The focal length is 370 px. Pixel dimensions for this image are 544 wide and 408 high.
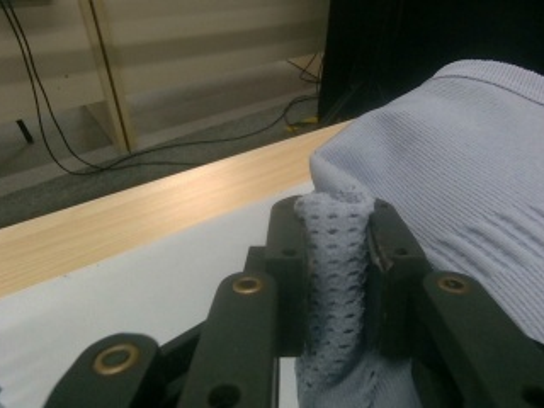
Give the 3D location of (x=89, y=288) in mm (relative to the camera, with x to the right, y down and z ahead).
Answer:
(-137, 63, 285)

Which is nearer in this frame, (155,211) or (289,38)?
(155,211)

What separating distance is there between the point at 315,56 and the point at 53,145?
133.1cm

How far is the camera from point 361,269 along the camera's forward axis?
91 mm

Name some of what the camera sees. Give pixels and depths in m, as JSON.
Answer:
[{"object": "cloth", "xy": [334, 255], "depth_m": 0.093}]

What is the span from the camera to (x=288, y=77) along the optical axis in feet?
6.732

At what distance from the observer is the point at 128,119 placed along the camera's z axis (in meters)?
1.394

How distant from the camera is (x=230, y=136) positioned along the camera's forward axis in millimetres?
1624

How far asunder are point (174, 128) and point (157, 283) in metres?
1.430

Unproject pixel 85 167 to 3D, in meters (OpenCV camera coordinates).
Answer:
(-0.687, -0.136, 1.405)

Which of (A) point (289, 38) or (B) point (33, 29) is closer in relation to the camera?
(B) point (33, 29)

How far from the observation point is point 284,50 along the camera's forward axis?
1.606 meters

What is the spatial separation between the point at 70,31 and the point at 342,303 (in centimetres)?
130.5

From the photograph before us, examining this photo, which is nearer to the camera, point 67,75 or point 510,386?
point 510,386

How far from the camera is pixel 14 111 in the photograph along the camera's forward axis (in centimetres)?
113.7

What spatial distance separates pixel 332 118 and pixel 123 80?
784 mm

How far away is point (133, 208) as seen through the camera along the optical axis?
0.378 meters

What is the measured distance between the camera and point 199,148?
1539 mm
